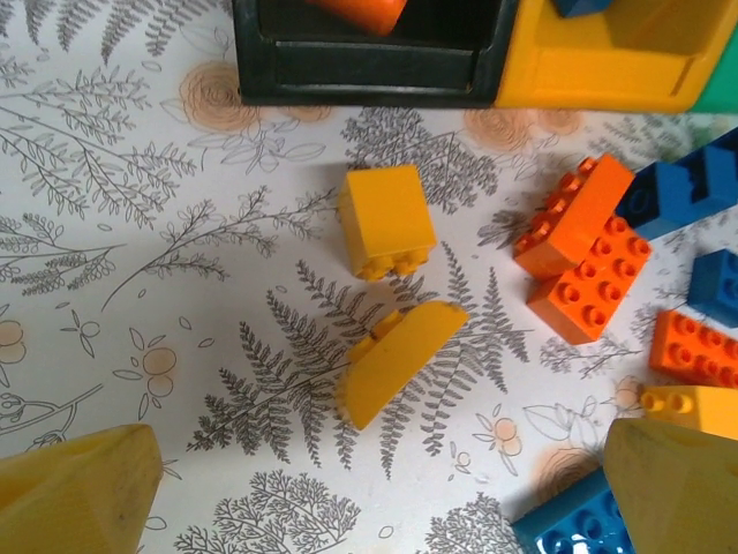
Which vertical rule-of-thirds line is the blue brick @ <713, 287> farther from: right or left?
left
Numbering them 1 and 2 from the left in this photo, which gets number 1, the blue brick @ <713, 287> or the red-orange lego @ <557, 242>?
the red-orange lego
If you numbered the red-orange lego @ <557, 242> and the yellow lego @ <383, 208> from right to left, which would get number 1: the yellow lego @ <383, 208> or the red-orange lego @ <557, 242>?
the red-orange lego
